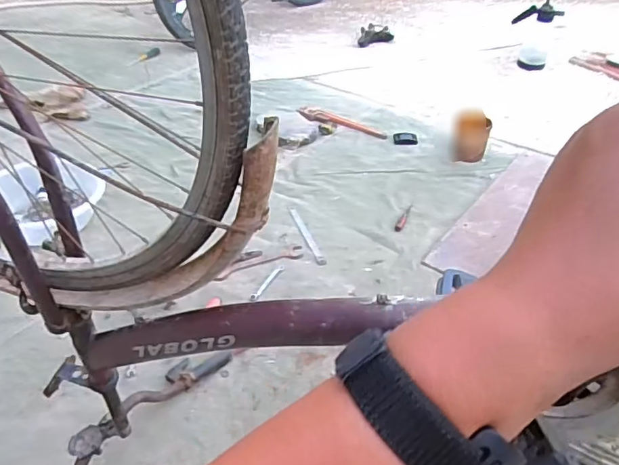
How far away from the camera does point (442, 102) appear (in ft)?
7.16

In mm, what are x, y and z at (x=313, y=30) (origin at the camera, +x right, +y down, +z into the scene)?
(19, -1042, 2671)

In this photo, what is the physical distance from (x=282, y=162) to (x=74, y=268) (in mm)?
1148

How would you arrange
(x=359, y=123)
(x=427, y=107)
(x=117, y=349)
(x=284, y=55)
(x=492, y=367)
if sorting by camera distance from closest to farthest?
(x=492, y=367)
(x=117, y=349)
(x=359, y=123)
(x=427, y=107)
(x=284, y=55)

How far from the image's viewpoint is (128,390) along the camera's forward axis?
3.540 feet

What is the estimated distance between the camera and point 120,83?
2131 millimetres

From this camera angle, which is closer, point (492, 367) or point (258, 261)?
point (492, 367)

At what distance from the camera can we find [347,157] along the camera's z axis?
179.7 cm

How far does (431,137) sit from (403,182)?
0.897 ft

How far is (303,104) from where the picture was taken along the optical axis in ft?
6.59

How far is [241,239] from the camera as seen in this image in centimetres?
48.0

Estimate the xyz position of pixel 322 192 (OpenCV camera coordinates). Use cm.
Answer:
(3.9, -12.5, 160.5)

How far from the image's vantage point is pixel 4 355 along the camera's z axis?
114.1cm

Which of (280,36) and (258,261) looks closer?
(258,261)

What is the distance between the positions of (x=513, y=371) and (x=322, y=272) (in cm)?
124.8

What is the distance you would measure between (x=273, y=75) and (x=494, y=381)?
2.21 metres

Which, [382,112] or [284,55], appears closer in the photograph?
[382,112]

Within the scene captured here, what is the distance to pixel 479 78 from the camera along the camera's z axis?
2.41 metres

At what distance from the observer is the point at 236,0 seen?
0.35 metres

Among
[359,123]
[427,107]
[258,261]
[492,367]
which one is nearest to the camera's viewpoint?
[492,367]

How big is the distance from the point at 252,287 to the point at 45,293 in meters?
0.72

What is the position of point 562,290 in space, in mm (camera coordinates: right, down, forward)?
(81, 19, 165)

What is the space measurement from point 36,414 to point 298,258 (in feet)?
2.29
